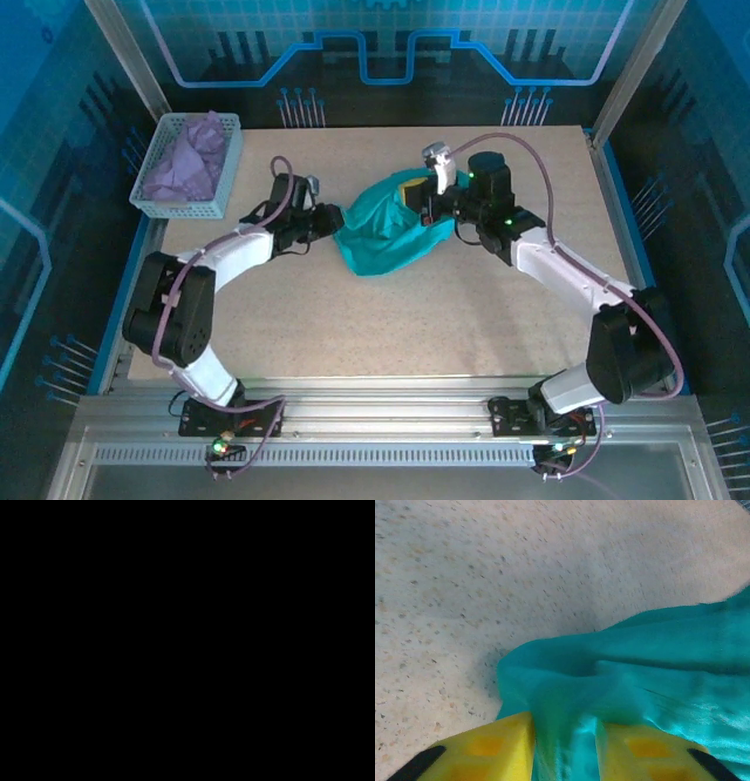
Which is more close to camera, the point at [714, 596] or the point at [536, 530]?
The point at [536, 530]
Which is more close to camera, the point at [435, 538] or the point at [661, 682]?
The point at [661, 682]
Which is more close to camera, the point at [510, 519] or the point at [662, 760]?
The point at [662, 760]
